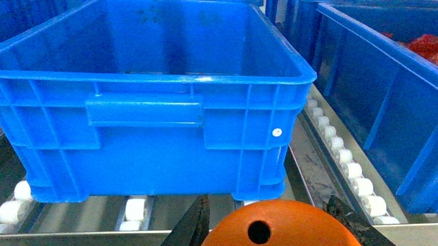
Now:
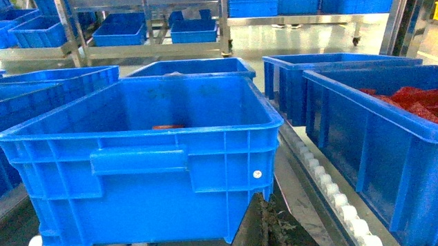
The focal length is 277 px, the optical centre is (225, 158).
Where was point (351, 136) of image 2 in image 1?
[367, 88]
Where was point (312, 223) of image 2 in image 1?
[322, 183]
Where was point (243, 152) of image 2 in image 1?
[267, 109]
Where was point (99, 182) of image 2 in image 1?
[96, 132]
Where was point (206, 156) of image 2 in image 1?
[224, 110]
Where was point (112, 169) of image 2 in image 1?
[113, 120]
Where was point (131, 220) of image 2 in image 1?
[132, 173]
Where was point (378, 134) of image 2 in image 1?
[405, 92]
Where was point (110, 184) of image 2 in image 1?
[108, 134]
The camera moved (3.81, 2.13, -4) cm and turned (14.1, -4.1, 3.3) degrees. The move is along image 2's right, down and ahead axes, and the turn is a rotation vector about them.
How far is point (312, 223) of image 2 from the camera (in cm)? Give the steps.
Match in image 1: (322, 183)
Lens distortion: small
With the camera's turn undone = (322, 183) rotated by (-14.1, 4.1, -3.3) degrees = (354, 250)
Shift in x = 354 - 312 = 42 px
Pixels from centre = 354 - 225 = 129 px
Depth = (focal length · move right - pixels from centre · move ahead) / shift = (277 · 3.81 - 129 · (-4)) / 42 = (1055.37 - (-516)) / 42 = 1571.37 / 42 = 37.4 cm
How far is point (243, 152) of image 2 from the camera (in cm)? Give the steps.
Match in image 1: (267, 109)
Lens distortion: small
With the camera's turn undone = (267, 109) rotated by (-14.1, 4.1, -3.3) degrees = (286, 175)
Shift in x = 286 - 243 = 43 px
Pixels from centre = 286 - 225 = 61 px
Depth = (focal length · move right - pixels from centre · move ahead) / shift = (277 · 3.81 - 61 · (-4)) / 43 = (1055.37 - (-244)) / 43 = 1299.37 / 43 = 30.2 cm
